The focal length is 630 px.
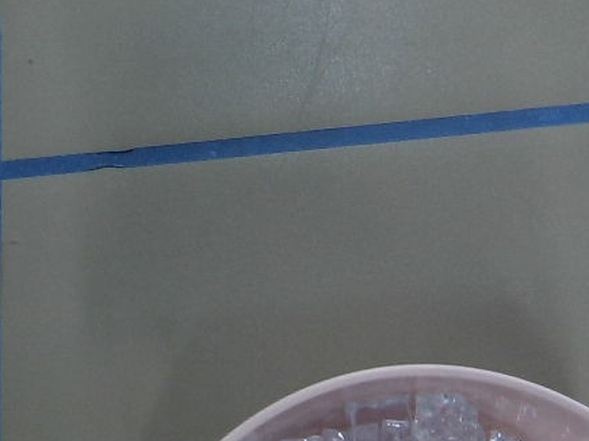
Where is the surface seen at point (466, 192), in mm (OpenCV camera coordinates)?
(85, -14, 310)

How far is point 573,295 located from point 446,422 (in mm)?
109

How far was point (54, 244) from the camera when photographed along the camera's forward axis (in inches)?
12.29

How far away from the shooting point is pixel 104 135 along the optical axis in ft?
1.056

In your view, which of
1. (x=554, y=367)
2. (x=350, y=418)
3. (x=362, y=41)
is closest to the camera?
(x=350, y=418)

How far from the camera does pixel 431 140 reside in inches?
12.41

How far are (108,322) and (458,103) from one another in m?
0.205

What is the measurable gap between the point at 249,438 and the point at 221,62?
0.198 meters

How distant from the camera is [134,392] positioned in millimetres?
297

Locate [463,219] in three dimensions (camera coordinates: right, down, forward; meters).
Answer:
(0.083, 0.000, 0.307)

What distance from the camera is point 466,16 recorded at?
1.073 feet

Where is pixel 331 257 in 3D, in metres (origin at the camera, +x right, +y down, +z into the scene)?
(0.018, 0.018, 0.306)

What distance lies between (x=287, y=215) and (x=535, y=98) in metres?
0.138

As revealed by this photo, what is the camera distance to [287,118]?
1.050 ft

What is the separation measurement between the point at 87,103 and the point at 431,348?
0.213 meters

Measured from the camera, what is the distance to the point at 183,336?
0.301m

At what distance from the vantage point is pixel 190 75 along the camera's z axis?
0.326 meters

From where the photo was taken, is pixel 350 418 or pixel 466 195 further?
pixel 466 195

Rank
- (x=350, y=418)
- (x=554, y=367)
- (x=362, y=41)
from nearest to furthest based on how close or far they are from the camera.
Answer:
(x=350, y=418) < (x=554, y=367) < (x=362, y=41)

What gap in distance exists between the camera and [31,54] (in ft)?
1.089

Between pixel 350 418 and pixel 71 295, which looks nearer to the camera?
pixel 350 418

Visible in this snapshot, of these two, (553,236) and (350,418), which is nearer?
(350,418)

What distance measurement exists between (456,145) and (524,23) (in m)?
0.075
